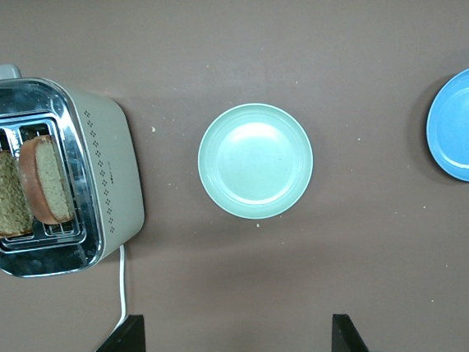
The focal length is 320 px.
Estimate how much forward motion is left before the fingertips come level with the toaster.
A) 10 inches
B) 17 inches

A

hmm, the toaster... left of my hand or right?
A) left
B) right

A

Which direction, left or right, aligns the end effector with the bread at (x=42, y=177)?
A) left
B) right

A

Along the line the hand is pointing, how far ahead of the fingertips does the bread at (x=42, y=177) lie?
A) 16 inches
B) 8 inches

B

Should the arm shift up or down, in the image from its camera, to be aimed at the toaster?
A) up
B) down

A

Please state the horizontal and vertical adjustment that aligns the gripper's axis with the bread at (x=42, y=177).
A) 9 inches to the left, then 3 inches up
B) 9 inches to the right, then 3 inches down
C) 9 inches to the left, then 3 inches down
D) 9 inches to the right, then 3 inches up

A

